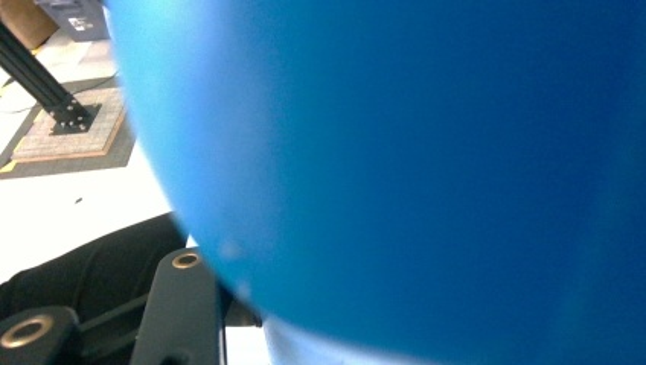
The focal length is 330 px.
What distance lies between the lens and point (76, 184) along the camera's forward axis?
1.153 metres

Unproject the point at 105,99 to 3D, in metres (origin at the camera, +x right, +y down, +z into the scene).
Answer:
(-0.941, -0.365, 1.431)

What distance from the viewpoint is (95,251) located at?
1.191 feet

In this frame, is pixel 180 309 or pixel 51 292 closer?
pixel 180 309

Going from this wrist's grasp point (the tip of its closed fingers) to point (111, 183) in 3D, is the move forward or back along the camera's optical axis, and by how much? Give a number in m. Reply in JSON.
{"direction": "forward", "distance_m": 1.032}

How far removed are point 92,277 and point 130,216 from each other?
0.804 meters

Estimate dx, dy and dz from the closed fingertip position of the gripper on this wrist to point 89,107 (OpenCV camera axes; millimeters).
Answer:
(-1012, -337, 1302)

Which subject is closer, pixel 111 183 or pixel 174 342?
pixel 174 342

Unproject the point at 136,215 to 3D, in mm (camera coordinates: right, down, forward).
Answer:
(-593, 103, 1053)

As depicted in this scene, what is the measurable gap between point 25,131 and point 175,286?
1767 millimetres

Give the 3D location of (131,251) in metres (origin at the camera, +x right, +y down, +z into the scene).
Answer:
(-0.204, 0.074, 0.353)

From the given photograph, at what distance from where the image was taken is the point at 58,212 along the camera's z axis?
108.5 centimetres

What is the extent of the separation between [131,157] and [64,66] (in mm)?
915

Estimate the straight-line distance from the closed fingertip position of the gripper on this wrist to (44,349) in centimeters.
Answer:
8.2

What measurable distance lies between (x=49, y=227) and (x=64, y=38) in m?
1.389

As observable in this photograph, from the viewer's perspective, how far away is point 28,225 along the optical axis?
3.479 feet

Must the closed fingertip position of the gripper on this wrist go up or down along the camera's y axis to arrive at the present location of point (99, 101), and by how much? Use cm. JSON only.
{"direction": "up", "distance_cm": 36.7}

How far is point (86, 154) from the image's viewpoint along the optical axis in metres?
1.241

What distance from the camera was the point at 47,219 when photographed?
107.1 cm

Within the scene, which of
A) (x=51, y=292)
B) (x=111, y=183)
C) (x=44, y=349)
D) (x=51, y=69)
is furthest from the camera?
(x=51, y=69)

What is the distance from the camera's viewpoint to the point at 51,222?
3.482ft

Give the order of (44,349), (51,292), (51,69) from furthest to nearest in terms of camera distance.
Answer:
(51,69) → (51,292) → (44,349)

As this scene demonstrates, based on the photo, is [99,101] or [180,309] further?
[99,101]

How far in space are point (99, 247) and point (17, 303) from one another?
0.082 metres

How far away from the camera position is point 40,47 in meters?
1.841

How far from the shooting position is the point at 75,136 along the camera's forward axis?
4.267 ft

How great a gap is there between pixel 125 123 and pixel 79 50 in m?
0.817
